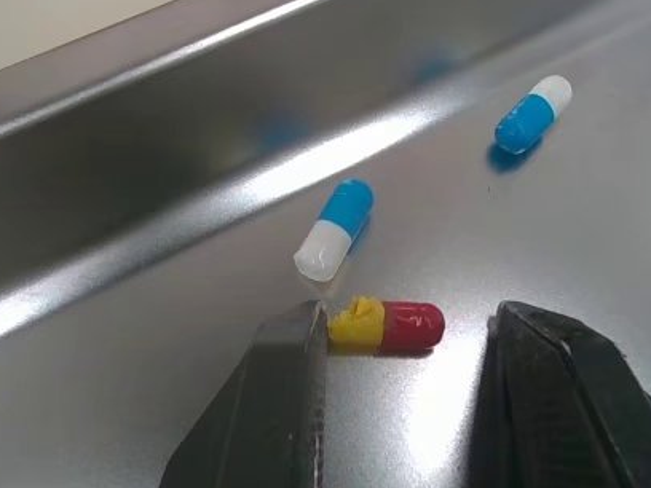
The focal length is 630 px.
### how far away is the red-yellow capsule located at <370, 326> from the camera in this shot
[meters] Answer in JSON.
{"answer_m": 0.104}

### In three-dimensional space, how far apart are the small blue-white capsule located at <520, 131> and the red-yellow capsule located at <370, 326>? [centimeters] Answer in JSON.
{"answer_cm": 4.8}

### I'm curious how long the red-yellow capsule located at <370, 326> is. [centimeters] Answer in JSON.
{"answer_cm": 1.9}

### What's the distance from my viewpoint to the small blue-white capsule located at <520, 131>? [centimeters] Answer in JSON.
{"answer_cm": 11.9}

